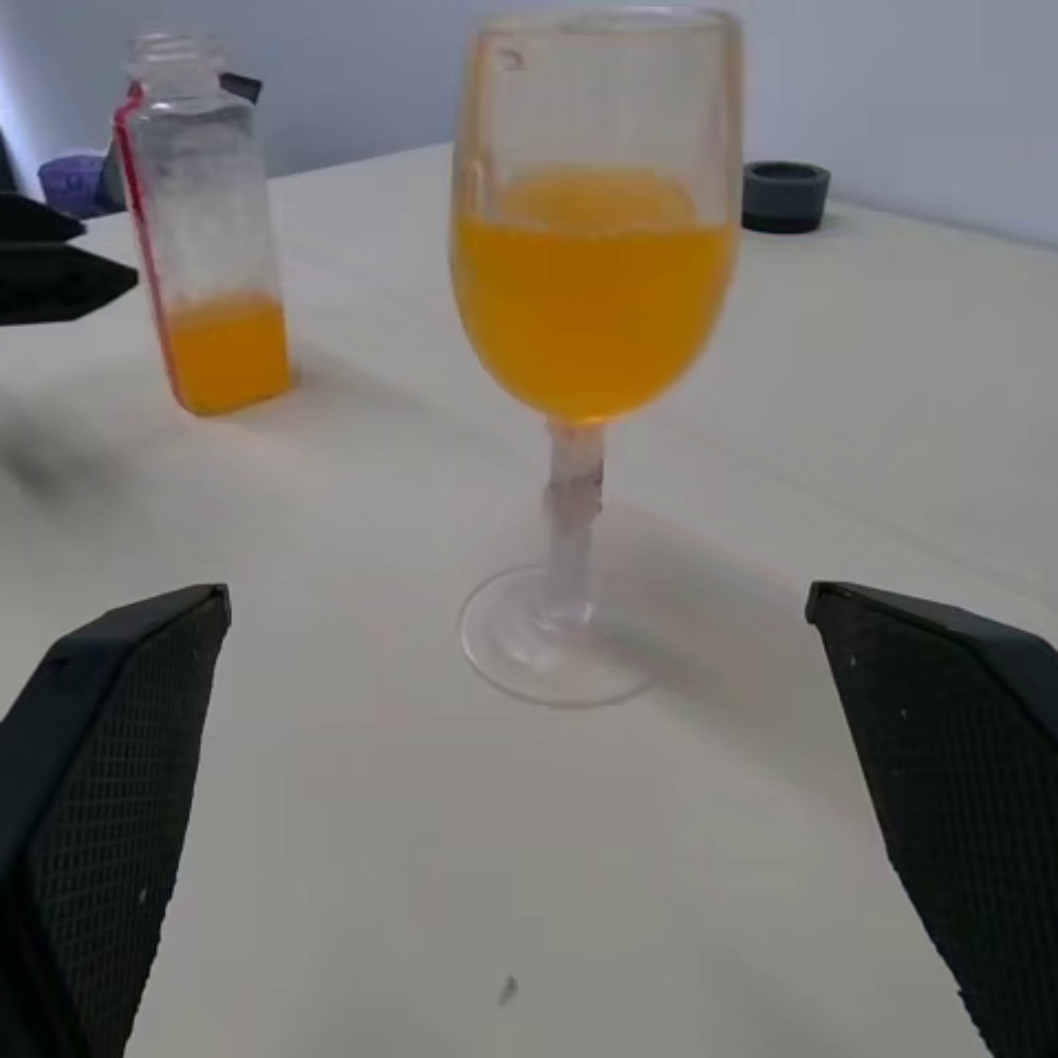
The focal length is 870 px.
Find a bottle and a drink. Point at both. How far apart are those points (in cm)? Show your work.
Bottle: at (190, 148), depth ≈ 33.9 cm
Drink: at (587, 281), depth ≈ 18.9 cm
Difference in the image plane ≈ 16.1 cm
Depth difference = 33.9 − 18.9 = 15.0 cm
Distance = √(difference in the image plane² + depth difference²) = √(16.1² + 15.0²) = 22.0 cm
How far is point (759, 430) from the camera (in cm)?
38.4
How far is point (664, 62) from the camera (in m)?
0.175
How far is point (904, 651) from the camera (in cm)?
8.5
